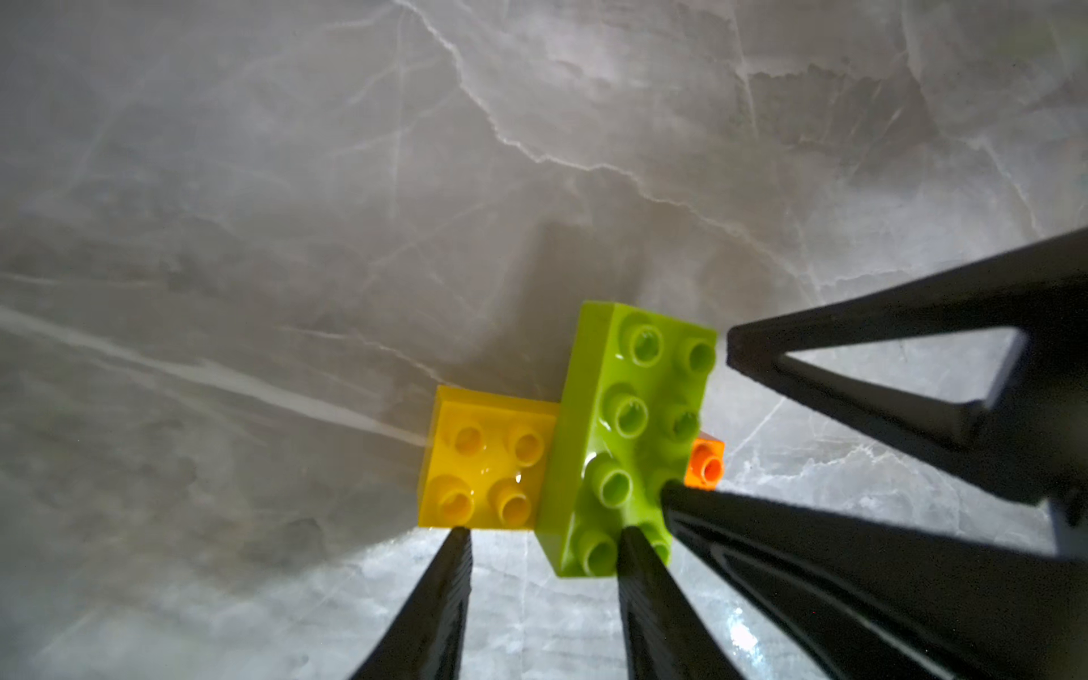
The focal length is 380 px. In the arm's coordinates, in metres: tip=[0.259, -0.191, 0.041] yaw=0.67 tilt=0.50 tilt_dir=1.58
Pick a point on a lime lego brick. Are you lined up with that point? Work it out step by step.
Lime lego brick: pixel (644, 360)
Where the gripper would land: (541, 551)
Gap right in the image ~ 0.023 m
Gap up in the image ~ 0.045 m
Image right, in the arm's axes = (cos(yaw), sin(yaw)) = (cos(0.67), sin(0.67)) = (0.784, 0.621)
Image up, in the arm's axes = (-sin(yaw), cos(yaw)) = (-0.621, 0.784)
Move = gap right * image right + gap up * image up = 0.023 * (0.784, 0.621) + 0.045 * (-0.621, 0.784) = (-0.010, 0.050) m
Goal = tip + move = (0.259, -0.191) + (-0.010, 0.050) = (0.249, -0.141) m
Distance to move = sqrt((-0.010)**2 + 0.050**2) = 0.051 m
Lined up (within 0.02 m)? 0.051 >= 0.02, so no
